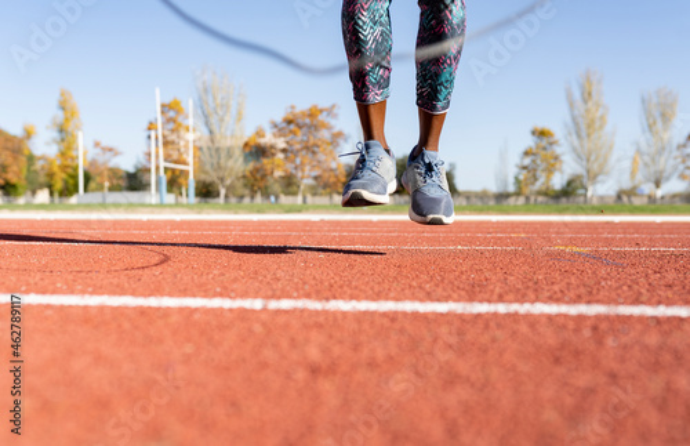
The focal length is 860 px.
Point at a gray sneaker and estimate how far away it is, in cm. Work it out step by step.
Position in the image: (428, 189)
Endpoints: (413, 149), (436, 224)
Size in pixels = √((436 − 413)² + (224 − 149)²) = 78 px
True size ≈ 18.5 cm
Distance = focal length × true size / size in pixels = 860 × 18.5 / 78 = 204.0 cm
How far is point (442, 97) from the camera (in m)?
2.031
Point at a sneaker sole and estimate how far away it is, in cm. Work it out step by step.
Position in the image: (367, 198)
Endpoints: (341, 202), (393, 191)
Size in pixels = √((393 − 341)² + (202 − 191)²) = 53 px
True size ≈ 12.2 cm
Distance = focal length × true size / size in pixels = 860 × 12.2 / 53 = 198.0 cm
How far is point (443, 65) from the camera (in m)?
2.010
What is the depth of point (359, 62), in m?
1.971
